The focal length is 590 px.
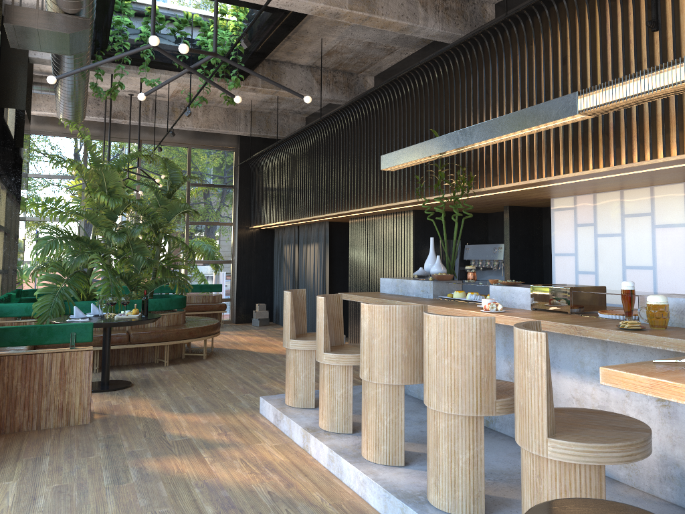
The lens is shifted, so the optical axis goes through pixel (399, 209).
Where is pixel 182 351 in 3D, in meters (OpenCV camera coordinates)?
(-3.01, 1.98, 8.29)

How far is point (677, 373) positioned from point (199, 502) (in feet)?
9.26

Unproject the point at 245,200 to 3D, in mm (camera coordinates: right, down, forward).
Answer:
(-3318, -195, 12850)

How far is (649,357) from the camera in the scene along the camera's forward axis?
10.6ft

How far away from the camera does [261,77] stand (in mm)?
4452

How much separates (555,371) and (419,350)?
922 millimetres

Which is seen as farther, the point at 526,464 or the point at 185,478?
the point at 185,478

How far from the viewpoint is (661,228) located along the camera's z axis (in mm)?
5063

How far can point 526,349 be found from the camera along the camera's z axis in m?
2.41

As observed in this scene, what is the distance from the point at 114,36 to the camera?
7737mm

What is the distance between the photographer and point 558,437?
230 centimetres

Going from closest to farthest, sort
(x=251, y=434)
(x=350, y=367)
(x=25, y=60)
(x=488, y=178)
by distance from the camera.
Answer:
(x=350, y=367), (x=251, y=434), (x=488, y=178), (x=25, y=60)

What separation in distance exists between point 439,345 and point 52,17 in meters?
4.44

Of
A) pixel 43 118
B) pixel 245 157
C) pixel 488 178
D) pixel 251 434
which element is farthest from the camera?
pixel 245 157

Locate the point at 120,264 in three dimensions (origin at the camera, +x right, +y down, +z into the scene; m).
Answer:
(-4.21, 0.83, 8.97)

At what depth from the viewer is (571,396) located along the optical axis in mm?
3709

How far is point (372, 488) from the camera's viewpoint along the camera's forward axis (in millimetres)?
3368

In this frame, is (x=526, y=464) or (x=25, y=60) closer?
(x=526, y=464)

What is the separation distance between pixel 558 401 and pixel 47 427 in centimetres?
411

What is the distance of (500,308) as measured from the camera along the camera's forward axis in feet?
12.9

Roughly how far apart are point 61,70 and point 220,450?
15.9ft

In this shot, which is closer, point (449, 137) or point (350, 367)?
point (350, 367)

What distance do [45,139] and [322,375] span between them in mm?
9629
